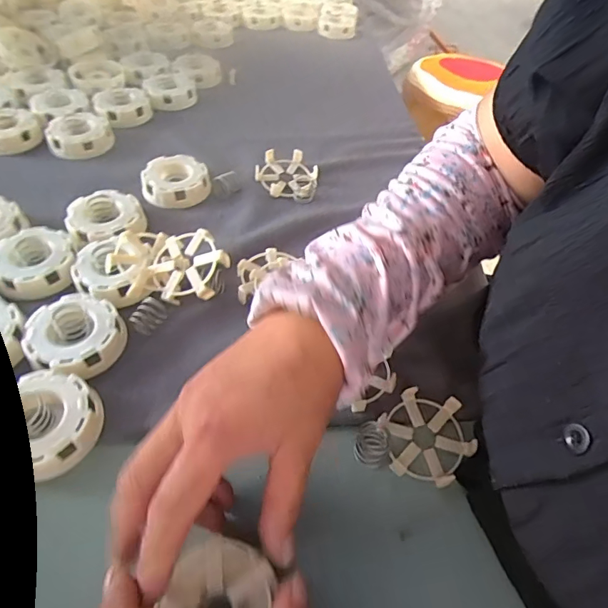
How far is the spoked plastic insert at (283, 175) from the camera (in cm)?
48.0
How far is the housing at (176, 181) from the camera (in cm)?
45.8
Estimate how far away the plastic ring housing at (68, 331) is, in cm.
32.9
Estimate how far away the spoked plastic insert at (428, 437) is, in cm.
30.4
